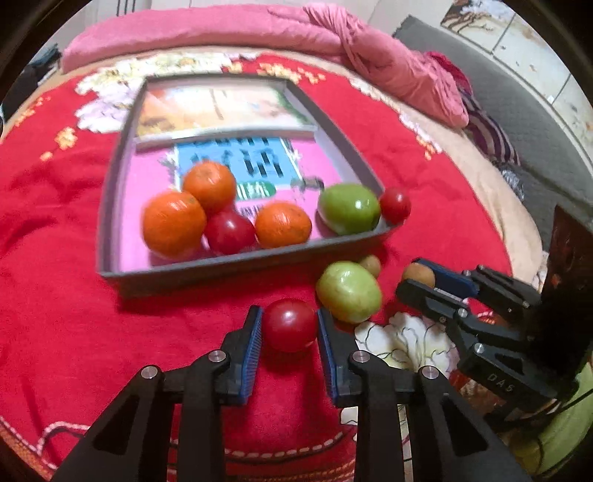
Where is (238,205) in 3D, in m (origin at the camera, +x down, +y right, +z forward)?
(-0.038, -0.042, 0.173)

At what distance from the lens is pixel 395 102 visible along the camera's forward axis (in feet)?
1.666

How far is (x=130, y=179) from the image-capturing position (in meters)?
0.153

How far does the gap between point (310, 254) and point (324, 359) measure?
0.075 meters

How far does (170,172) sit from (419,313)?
0.833 ft

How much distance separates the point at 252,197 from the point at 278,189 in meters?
0.026

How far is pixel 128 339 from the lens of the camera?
10.4 cm

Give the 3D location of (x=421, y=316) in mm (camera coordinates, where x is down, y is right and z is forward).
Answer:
(56, 117, 179)

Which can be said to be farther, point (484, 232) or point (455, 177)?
point (455, 177)

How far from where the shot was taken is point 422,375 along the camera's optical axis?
6.4 centimetres

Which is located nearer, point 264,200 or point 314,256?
point 314,256

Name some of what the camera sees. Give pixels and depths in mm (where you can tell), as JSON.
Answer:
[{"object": "red bedspread", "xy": [67, 297]}, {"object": "red tomato", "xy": [289, 325], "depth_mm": 107}]

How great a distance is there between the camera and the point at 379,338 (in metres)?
0.163

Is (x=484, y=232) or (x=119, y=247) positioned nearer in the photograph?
(x=119, y=247)

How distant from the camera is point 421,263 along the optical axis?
0.154 meters

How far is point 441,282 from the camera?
0.487 feet

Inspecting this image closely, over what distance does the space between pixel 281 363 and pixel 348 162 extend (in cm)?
20.5

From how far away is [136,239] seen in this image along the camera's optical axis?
133 mm
